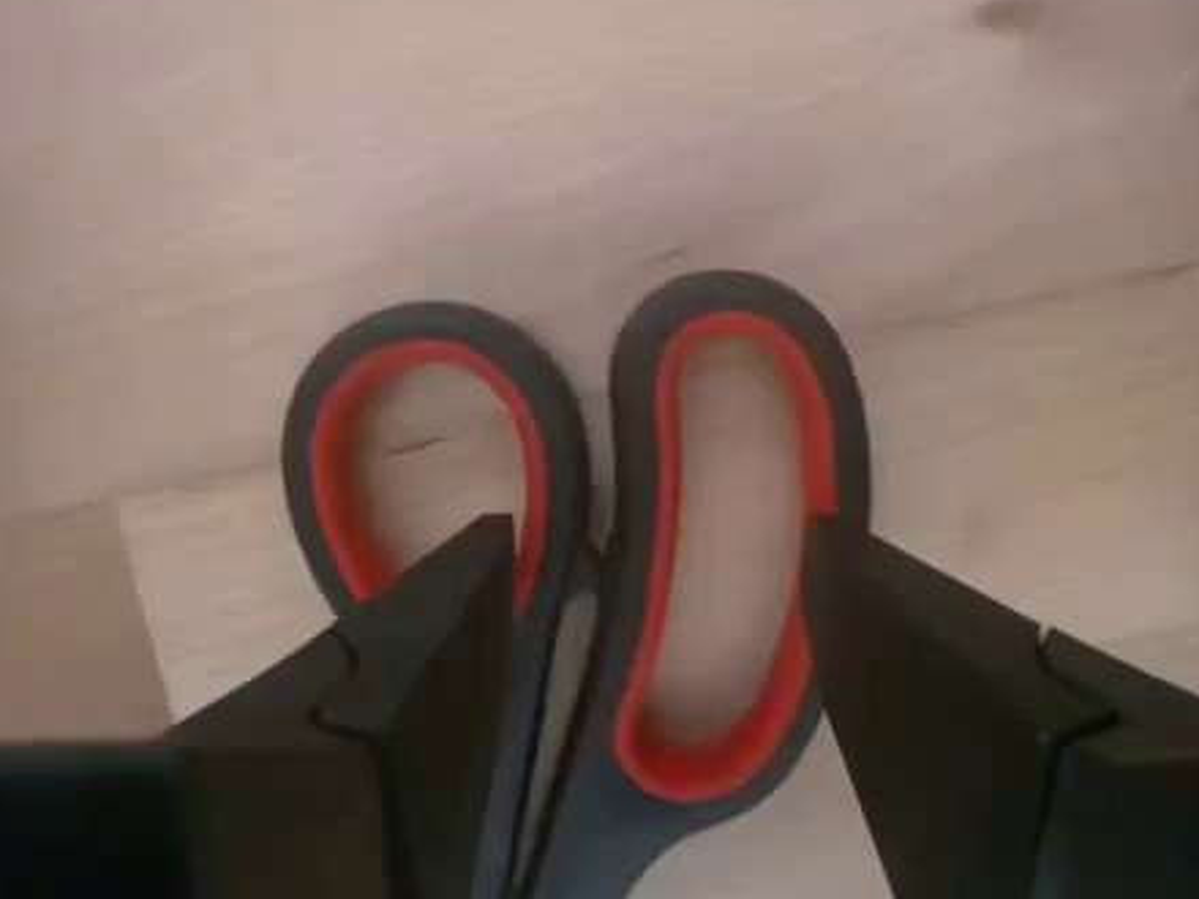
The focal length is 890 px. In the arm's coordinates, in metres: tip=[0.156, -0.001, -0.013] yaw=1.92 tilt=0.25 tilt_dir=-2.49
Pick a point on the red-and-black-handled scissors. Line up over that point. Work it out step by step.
Red-and-black-handled scissors: at (644, 788)
Going straight down, the gripper lands at: (685, 551)
Gap right in the image ≈ -0.005 m
Gap up in the image ≈ -0.031 m
Image right, in the arm's axes = (cos(yaw), sin(yaw)) = (cos(1.92), sin(1.92)) = (-0.342, 0.940)
Image up, in the arm's axes = (-sin(yaw), cos(yaw)) = (-0.940, -0.342)
Move = gap right · image right + gap up · image up = -0.005 · (-0.342, 0.940) + (-0.031) · (-0.940, -0.342) = (0.031, 0.006) m
Target = tip + move = (0.156, -0.001) + (0.031, 0.006) = (0.187, 0.005) m
Distance to move = √(0.031² + 0.006²) = 0.032 m
Lined up before the move (within 0.02 m)? 0.032 ≥ 0.02, so no
